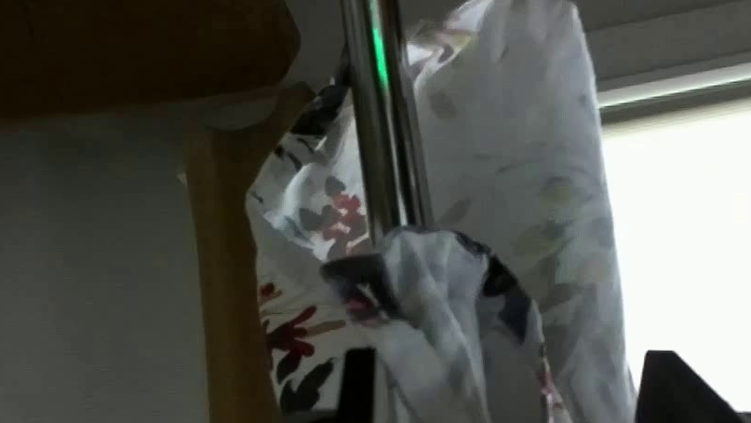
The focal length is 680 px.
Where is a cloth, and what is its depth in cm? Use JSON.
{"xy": [527, 417], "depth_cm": 21.2}
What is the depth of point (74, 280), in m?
1.44
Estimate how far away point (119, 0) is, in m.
1.06
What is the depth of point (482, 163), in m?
0.28
